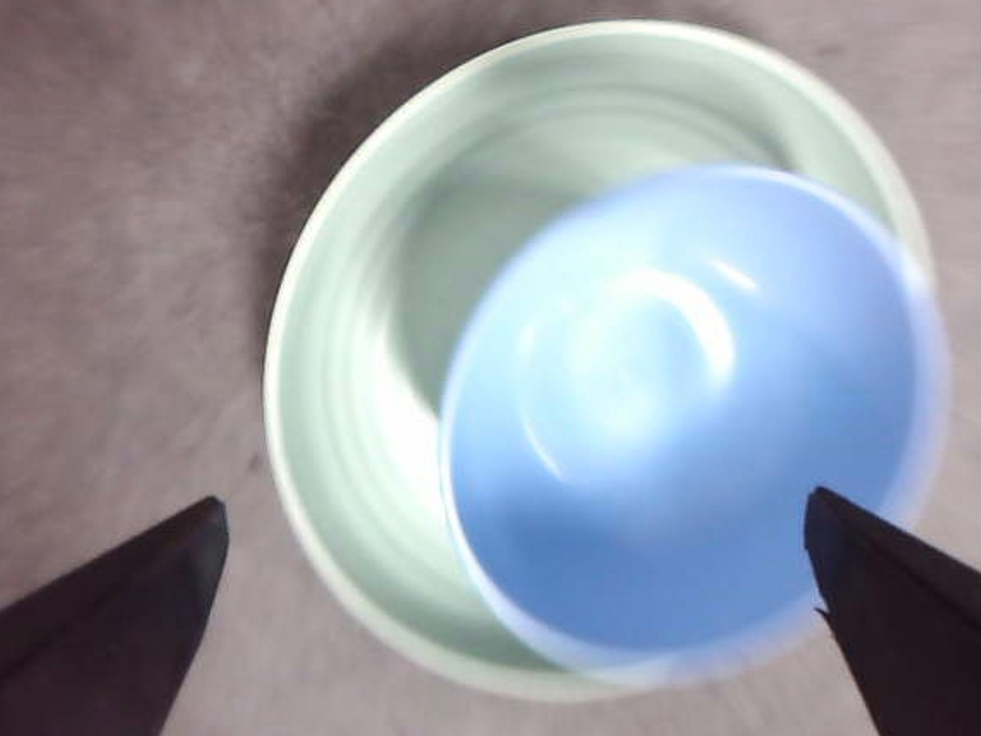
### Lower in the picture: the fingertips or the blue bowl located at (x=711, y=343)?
the fingertips

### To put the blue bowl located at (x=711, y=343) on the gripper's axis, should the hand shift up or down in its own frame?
down

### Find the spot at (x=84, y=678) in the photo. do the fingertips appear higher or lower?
higher

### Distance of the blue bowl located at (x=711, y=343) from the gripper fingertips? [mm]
~145 mm

